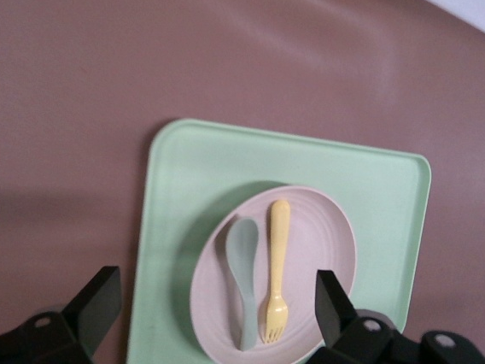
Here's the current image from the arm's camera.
Query: Which way must you shift to be aligned with the small pale-yellow plastic fork: left or right?
Result: right
Query: Estimate the camera's range to the small pale-yellow plastic fork.
Result: 332 mm
Query: What's the approach distance from the fingertips to the grey-green plastic spoon?
Result: 155 mm
Query: Can you see if the grey-green plastic spoon is left of the fingertips?
Result: no
Query: What is the depth gap between the gripper fingertips and the small round off-white matte plate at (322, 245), along the approach direction only?
Result: 191 mm
Query: Sideways, where's the small round off-white matte plate compared to the fingertips?
Result: right: 100 mm
